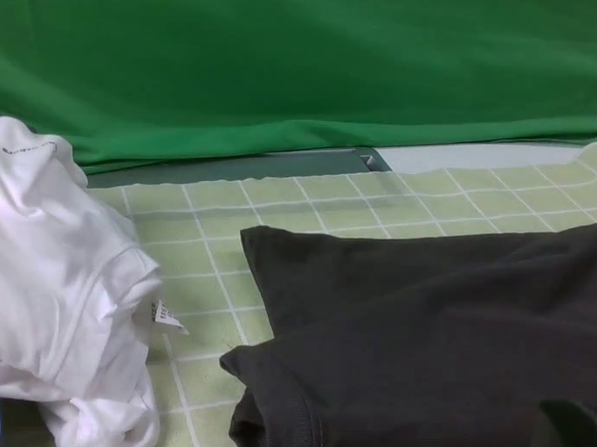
**Question:** How far apart, point to point, are pixel (188, 427) and pixel (43, 389)? Give it in cm. Just the number.
**Answer:** 8.1

**Question:** What's the range from the camera to pixel (118, 196)? Give it in cm. Just the number.
**Answer:** 59.4

**Question:** Please estimate how far pixel (317, 412) lies from pixel (128, 437). Give it in cm. Just the number.
**Answer:** 10.2

**Question:** Camera distance of pixel (128, 437)? Give it in cm. Just the number.
**Answer:** 38.7

**Question:** Check whether pixel (568, 277) lies at a greater depth than pixel (317, 412). (Y/N)
**Answer:** Y

**Question:** With pixel (43, 389) as zero, what's the depth of pixel (21, 64)? Give it in cm. Just the number.
**Answer:** 22.3

**Question:** Less than 20 centimeters between the lens and pixel (188, 427)? (Y/N)
**Answer:** N

